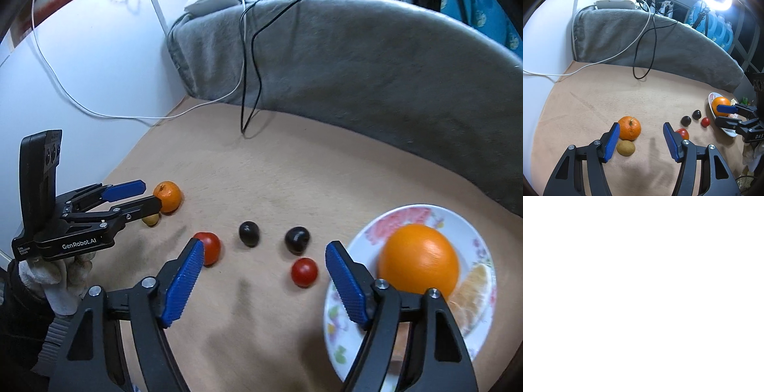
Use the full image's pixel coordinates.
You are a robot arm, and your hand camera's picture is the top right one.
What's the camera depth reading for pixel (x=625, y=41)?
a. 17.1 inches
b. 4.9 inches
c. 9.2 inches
c. 9.2 inches
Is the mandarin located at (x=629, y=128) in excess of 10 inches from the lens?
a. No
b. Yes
a. No
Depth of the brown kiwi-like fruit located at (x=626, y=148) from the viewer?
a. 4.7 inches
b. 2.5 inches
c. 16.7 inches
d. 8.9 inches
a. 4.7 inches
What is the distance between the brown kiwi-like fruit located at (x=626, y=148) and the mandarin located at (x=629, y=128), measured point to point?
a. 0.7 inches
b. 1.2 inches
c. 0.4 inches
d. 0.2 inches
b. 1.2 inches
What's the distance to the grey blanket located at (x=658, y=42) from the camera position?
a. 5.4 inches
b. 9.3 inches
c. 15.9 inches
b. 9.3 inches
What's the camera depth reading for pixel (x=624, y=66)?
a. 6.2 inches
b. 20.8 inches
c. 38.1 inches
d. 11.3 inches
d. 11.3 inches
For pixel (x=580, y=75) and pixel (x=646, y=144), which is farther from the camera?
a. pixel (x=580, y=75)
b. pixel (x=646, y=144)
a. pixel (x=580, y=75)
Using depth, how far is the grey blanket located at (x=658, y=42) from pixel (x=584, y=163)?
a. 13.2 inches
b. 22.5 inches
a. 13.2 inches
